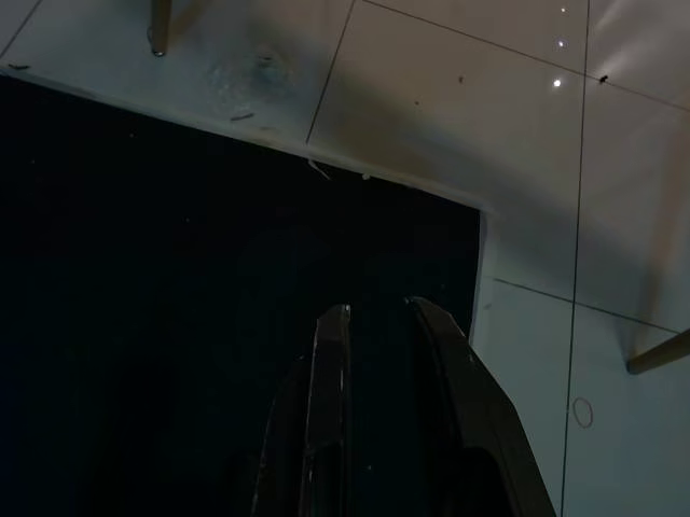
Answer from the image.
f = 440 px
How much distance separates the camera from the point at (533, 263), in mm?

around 852 mm

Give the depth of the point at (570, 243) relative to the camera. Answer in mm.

around 877 mm

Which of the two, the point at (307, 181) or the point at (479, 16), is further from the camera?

the point at (479, 16)

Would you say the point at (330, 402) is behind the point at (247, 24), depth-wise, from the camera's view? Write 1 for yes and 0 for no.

0

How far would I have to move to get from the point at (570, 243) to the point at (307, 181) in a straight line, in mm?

around 538 mm

